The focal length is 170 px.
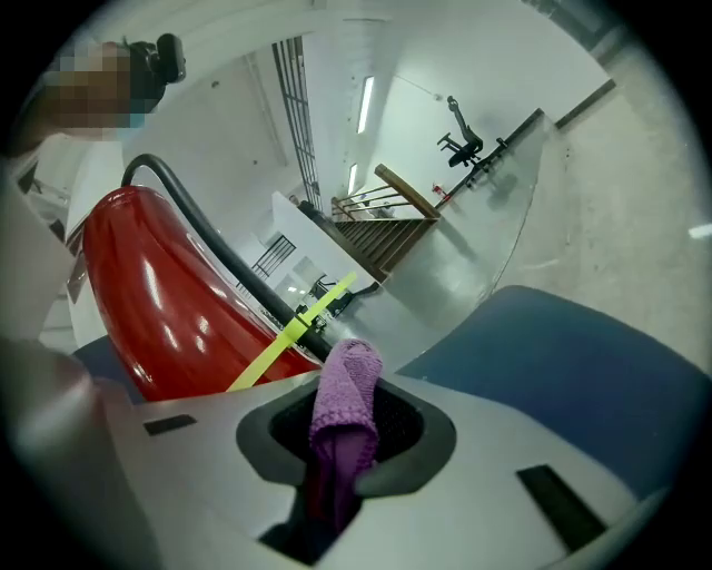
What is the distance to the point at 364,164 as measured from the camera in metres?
3.764

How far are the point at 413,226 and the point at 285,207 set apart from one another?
1.951 m

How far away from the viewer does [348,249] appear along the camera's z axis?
2053 mm

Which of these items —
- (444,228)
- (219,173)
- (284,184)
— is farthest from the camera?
(284,184)

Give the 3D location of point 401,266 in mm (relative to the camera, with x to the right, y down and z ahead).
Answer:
(611, -261, 2018)

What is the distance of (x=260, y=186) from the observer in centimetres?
519.7

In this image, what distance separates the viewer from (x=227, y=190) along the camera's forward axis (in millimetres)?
4248

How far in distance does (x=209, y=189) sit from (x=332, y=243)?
486.4 centimetres

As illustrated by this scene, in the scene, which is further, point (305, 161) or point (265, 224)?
point (265, 224)

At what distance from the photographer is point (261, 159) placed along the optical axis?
4477 millimetres

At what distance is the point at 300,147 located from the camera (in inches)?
126.94

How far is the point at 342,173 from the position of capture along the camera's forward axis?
3669 millimetres

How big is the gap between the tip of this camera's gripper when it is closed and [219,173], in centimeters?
623.0

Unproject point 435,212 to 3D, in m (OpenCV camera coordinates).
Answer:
(1.229, -1.108, 2.193)

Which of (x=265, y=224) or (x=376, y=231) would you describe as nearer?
(x=376, y=231)

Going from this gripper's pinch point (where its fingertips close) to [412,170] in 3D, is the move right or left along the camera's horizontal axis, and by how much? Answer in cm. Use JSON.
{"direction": "right", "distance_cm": 128.2}

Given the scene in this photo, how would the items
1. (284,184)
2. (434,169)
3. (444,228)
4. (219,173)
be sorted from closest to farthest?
(444,228) → (434,169) → (219,173) → (284,184)

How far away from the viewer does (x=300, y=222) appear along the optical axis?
227.6cm

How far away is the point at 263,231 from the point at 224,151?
11.718 ft

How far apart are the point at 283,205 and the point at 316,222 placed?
0.653 metres

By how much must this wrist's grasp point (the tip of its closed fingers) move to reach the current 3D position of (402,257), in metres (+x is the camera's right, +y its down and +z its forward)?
(0.706, -0.469, 2.143)

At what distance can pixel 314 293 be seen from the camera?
14.079 ft

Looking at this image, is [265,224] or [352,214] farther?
[265,224]

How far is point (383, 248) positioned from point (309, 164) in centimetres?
314.5

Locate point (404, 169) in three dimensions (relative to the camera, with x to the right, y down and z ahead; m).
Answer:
(1.143, -2.553, 3.118)

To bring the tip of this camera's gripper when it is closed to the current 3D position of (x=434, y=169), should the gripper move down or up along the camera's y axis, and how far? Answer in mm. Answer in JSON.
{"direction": "up", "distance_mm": 2303}

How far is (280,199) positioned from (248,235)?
17.203ft
